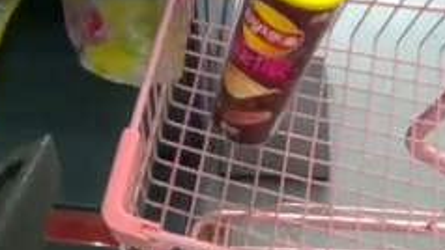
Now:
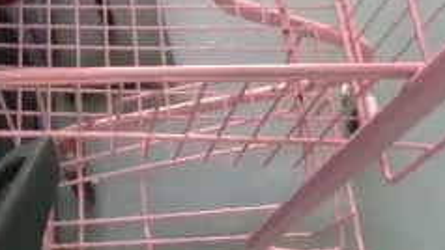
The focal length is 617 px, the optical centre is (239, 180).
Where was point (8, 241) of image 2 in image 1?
on the gripper
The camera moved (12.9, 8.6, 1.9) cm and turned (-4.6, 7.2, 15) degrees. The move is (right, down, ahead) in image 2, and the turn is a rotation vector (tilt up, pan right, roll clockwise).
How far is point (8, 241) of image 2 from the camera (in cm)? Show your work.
Match in image 1: it moves with the camera, so can't triangulate
Estimated depth ≈ 8.8 cm
